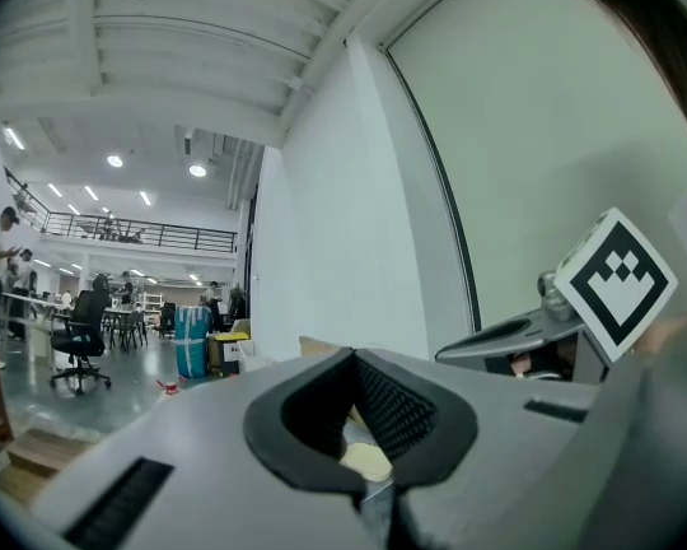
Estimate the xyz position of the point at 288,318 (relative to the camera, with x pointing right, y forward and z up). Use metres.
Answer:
(-0.330, 1.127, -0.265)

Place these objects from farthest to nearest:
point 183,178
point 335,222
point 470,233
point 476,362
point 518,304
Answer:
1. point 183,178
2. point 335,222
3. point 470,233
4. point 518,304
5. point 476,362

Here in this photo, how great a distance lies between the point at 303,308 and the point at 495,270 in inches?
31.67

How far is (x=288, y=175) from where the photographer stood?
1363 mm

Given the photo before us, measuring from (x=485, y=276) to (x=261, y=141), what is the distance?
2.097m

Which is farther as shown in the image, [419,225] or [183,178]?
[183,178]

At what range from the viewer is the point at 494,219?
1.411 feet

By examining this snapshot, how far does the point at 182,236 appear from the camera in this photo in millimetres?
5182

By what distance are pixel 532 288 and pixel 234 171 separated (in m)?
6.971

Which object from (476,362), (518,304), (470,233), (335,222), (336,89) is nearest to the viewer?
(476,362)

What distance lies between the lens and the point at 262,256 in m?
1.872

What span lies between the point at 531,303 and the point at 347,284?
519 mm

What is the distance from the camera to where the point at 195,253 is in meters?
5.399

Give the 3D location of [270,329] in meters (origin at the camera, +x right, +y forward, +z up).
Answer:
(-0.590, 1.497, -0.442)

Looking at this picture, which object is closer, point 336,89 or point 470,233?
point 470,233

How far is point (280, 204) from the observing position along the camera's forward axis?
1.465 meters

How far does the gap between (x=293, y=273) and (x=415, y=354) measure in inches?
33.19

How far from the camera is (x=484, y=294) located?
458mm

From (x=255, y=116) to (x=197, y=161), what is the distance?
494.2 centimetres

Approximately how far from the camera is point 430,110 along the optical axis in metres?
0.562

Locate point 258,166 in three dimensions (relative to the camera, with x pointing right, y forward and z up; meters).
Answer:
(-2.495, 4.828, 3.106)

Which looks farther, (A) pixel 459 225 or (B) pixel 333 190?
(B) pixel 333 190

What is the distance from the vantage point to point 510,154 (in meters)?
0.366
